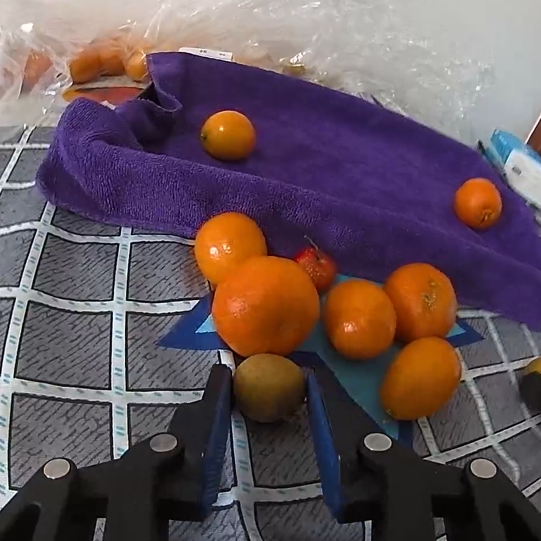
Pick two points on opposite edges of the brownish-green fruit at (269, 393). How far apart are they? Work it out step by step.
True span ≈ 2.3 cm
Endpoints: (269, 354), (269, 423)
Span in pixels = 423 - 354 = 69 px
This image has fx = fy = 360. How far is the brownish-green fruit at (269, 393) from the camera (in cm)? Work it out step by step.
Depth = focal length * true span / span in pixels = 360 * 2.3 / 69 = 12.0 cm
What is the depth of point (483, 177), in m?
0.306
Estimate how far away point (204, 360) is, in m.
0.130
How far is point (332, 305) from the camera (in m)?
0.144
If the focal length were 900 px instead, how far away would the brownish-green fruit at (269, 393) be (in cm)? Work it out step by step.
Depth = focal length * true span / span in pixels = 900 * 2.3 / 69 = 30.0 cm
